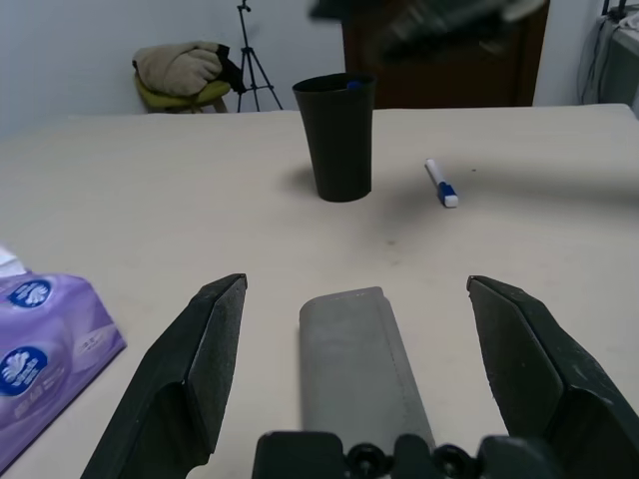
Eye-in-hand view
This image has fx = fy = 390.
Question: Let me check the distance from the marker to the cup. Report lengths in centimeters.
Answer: ~12.3 cm

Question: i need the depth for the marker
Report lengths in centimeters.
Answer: ~41.0 cm

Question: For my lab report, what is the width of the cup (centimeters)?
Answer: ~6.4 cm

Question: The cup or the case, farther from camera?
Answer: The cup

